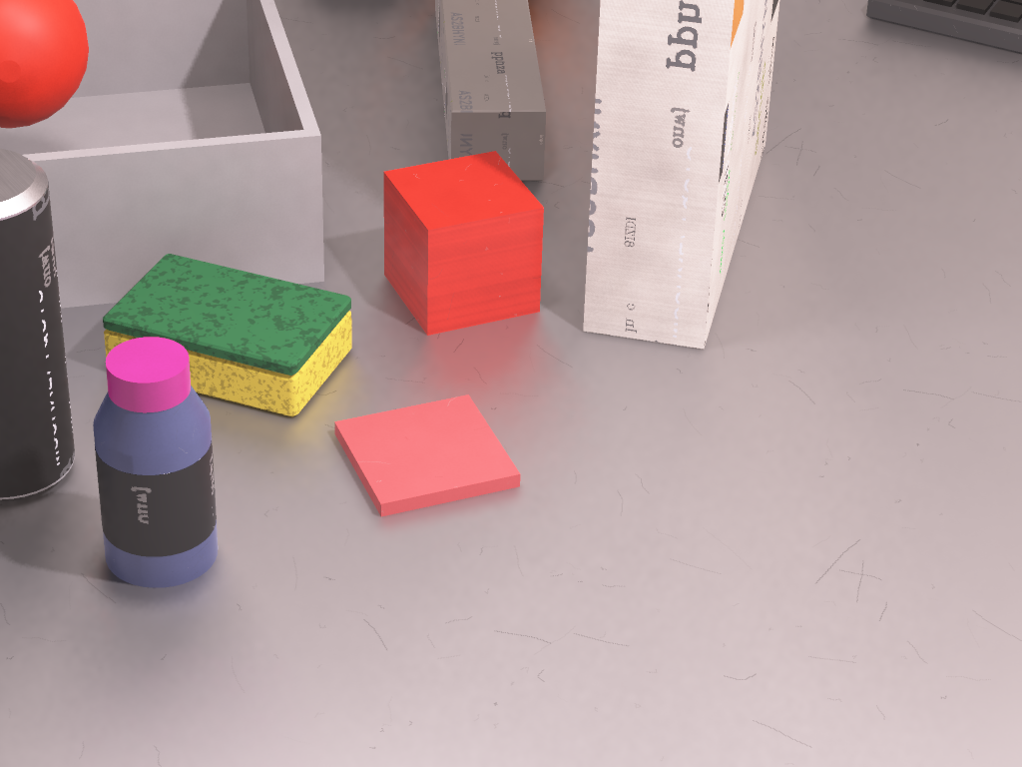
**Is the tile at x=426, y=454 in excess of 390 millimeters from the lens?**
yes

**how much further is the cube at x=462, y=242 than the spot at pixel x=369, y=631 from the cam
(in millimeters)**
144 millimeters

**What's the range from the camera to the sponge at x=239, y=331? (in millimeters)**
978 millimeters

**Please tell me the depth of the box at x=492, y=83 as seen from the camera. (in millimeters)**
1143 millimeters

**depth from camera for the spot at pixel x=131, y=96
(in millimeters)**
1199 millimeters

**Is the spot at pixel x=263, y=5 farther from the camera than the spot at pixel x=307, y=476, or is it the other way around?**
the spot at pixel x=263, y=5

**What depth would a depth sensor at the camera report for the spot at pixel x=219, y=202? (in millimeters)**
1028 millimeters

